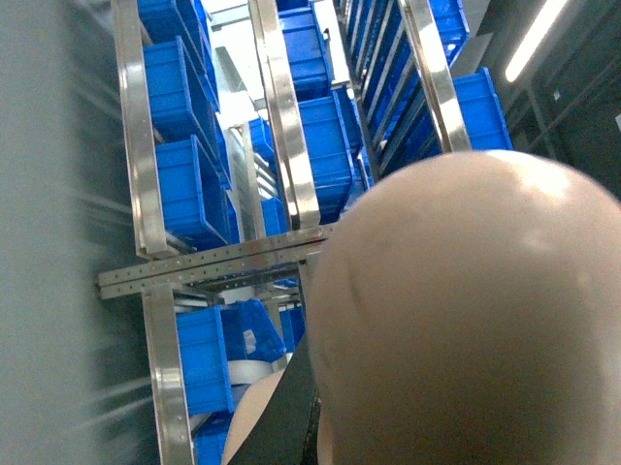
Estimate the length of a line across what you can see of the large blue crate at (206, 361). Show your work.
True size ≈ 14.8 cm
Edges: (183, 365), (225, 359)
Apparent size = sqrt((225 - 183)^2 + (365 - 359)^2) = 42 px
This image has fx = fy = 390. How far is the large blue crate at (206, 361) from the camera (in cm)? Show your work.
Depth = focal length * true size / apparent size = 390 * 14.8 / 42 = 137.4 cm
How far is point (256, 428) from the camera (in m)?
0.072
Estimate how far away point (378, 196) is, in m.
0.066
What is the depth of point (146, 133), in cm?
144.7
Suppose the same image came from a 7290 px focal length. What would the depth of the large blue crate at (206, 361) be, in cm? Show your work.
Depth = focal length * true size / apparent size = 7290 * 14.8 / 42 = 2568.9 cm
